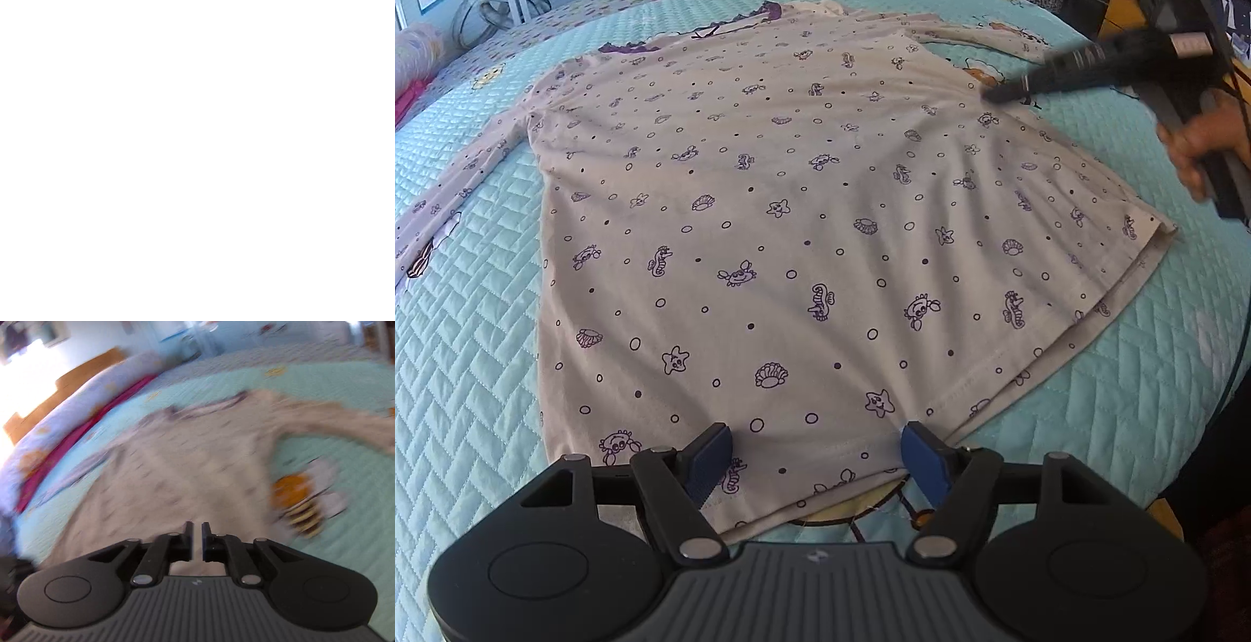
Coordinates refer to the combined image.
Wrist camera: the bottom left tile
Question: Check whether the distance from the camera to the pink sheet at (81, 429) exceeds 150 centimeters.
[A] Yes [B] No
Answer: B

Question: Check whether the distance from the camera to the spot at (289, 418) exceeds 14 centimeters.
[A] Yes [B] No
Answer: A

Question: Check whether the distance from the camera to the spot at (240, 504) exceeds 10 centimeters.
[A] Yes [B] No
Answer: A

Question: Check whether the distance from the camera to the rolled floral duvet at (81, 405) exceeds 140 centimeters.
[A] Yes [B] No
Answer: B

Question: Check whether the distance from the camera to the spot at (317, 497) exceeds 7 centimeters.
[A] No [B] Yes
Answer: B

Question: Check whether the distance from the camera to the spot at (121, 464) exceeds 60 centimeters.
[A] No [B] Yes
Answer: A

